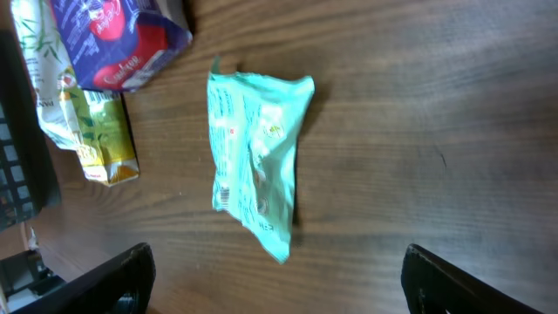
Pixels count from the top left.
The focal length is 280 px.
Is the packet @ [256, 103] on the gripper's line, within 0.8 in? nope
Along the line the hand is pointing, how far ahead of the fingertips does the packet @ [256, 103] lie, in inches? Something like 3.6 in.
